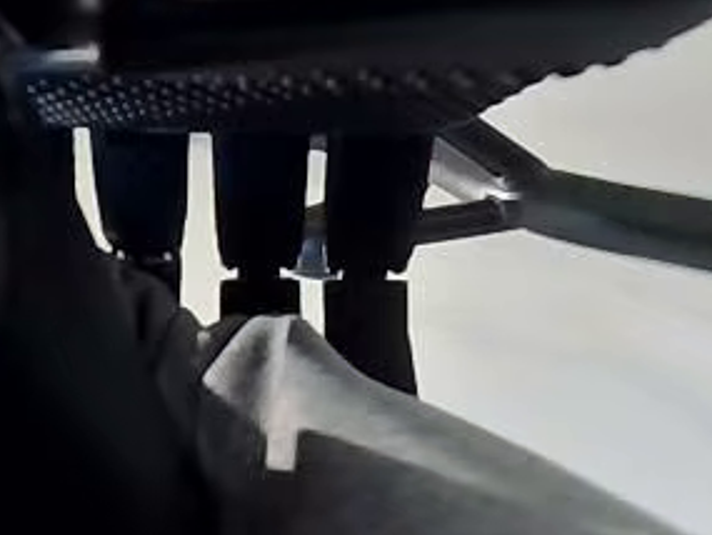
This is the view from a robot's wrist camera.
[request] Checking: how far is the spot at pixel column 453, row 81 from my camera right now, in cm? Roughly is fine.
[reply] 7 cm
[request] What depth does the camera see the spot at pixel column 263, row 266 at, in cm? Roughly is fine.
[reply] 15 cm
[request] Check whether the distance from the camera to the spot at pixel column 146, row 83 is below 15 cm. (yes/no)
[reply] yes
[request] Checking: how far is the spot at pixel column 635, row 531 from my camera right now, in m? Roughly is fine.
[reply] 0.08 m
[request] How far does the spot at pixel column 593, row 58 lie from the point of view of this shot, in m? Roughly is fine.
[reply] 0.08 m
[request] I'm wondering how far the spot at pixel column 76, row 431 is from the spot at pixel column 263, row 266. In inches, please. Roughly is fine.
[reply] 3 in
